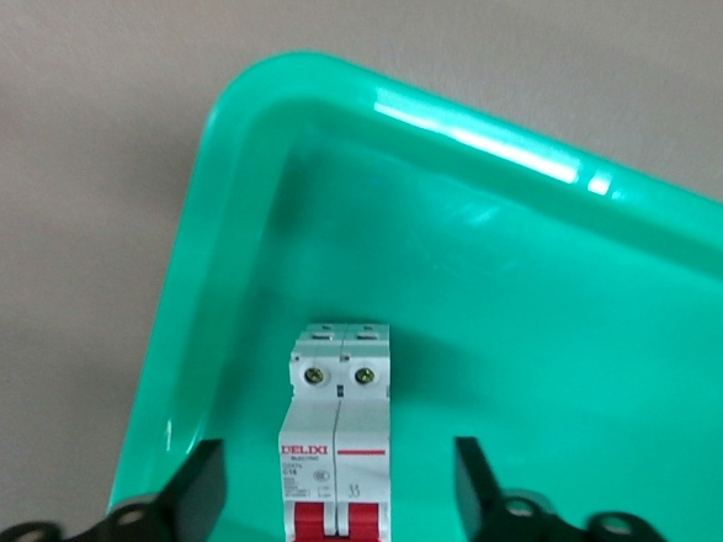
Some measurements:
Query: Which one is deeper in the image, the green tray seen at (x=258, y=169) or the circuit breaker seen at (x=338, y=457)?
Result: the green tray
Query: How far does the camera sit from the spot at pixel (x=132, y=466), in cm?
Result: ~19.7cm
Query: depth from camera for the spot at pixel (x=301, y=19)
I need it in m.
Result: ~0.182m
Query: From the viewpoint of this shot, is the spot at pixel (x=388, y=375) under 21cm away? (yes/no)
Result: yes
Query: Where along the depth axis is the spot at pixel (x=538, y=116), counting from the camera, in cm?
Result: ~18.5cm
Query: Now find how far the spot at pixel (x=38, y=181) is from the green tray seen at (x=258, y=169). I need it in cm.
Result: ~9.8cm
